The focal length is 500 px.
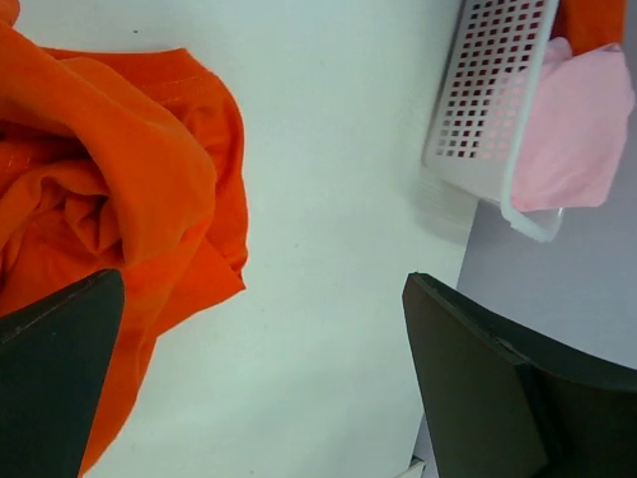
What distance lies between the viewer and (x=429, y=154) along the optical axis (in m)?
0.533

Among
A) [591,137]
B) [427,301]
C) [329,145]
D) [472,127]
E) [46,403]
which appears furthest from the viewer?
[591,137]

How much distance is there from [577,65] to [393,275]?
0.894 feet

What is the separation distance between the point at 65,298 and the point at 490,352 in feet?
0.304

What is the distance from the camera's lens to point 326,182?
41.0cm

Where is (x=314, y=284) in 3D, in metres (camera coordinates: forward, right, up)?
(0.429, -0.004, -0.038)

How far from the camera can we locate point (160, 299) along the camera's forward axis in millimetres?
250

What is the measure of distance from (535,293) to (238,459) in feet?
1.620

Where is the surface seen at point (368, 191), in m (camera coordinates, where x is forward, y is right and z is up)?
(0.467, 0.045, 0.045)

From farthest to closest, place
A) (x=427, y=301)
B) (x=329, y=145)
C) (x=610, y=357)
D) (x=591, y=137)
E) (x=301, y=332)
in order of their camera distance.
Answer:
(x=610, y=357), (x=591, y=137), (x=301, y=332), (x=329, y=145), (x=427, y=301)

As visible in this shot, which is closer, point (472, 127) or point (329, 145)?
point (329, 145)

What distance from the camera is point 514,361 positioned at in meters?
0.083

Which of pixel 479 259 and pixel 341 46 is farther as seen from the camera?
pixel 479 259

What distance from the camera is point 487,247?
75.4cm

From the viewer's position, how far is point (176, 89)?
25.1 cm

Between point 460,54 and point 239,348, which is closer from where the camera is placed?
point 239,348

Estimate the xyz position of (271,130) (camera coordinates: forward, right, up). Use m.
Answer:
(0.343, -0.033, 0.076)

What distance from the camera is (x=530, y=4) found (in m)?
0.469

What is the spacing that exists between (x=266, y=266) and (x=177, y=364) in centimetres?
9.6

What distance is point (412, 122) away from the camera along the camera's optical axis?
506 mm

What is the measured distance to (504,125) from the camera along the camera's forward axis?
0.468 meters

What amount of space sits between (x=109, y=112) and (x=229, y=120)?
12.5cm

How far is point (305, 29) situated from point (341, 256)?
7.75 inches
